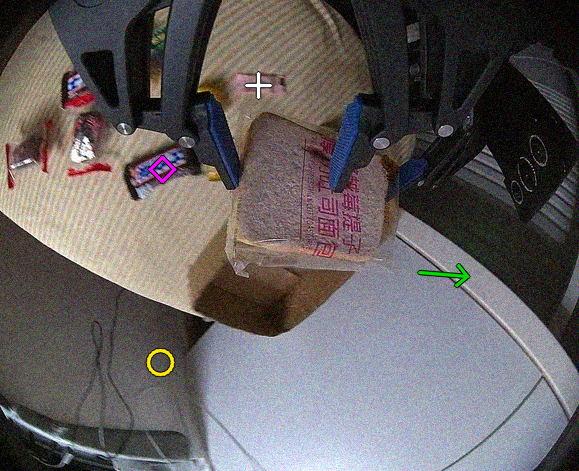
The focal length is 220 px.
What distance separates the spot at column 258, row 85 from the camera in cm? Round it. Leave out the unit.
18

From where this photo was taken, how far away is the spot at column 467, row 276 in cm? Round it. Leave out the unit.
22

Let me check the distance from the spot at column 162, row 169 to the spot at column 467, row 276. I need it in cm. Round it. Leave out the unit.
38

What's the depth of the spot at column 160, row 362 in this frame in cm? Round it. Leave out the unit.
47

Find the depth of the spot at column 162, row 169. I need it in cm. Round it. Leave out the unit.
18

